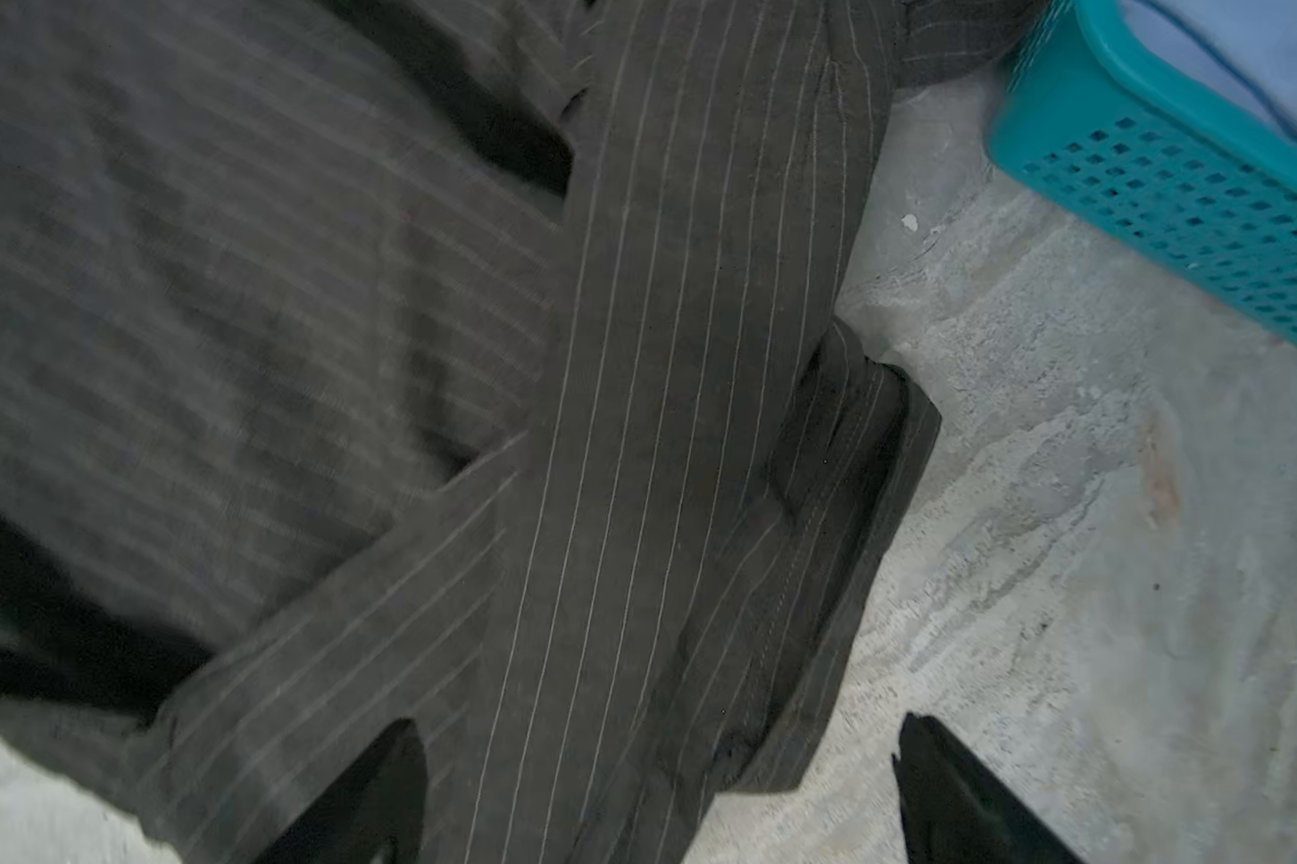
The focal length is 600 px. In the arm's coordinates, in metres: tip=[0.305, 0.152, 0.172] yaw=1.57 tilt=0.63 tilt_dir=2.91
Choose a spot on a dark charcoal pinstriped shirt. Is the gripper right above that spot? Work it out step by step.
Dark charcoal pinstriped shirt: at (321, 215)
Where the gripper would land: (589, 613)
Offset right in the image ≈ -0.096 m
Offset up in the image ≈ 0.131 m
Image right, in the arm's axes = (cos(yaw), sin(yaw)) = (cos(1.57), sin(1.57)) = (0.001, 1.000)
Image up, in the arm's axes = (-sin(yaw), cos(yaw)) = (-1.000, 0.001)
Move = offset right × image right + offset up × image up = -0.096 × (0.001, 1.000) + 0.131 × (-1.000, 0.001) = (-0.131, -0.096) m
New position = tip + move = (0.305, 0.152) + (-0.131, -0.096) = (0.174, 0.056) m
Length of the move = √((-0.131)² + (-0.096)²) = 0.162 m
Lined up (within 0.02 m)? 0.162 ≥ 0.02, so no
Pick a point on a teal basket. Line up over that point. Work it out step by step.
Teal basket: at (1112, 133)
Where the gripper would land: (589, 613)
Offset right in the image ≈ 0.205 m
Offset up in the image ≈ 0.171 m
Image right, in the arm's axes = (cos(yaw), sin(yaw)) = (cos(1.57), sin(1.57)) = (0.001, 1.000)
Image up, in the arm's axes = (-sin(yaw), cos(yaw)) = (-1.000, 0.001)
Move = offset right × image right + offset up × image up = 0.205 × (0.001, 1.000) + 0.171 × (-1.000, 0.001) = (-0.171, 0.205) m
New position = tip + move = (0.305, 0.152) + (-0.171, 0.205) = (0.134, 0.357) m
Length of the move = √((-0.171)² + 0.205²) = 0.267 m
Lined up already (within 0.02 m)? 0.267 ≥ 0.02, so no
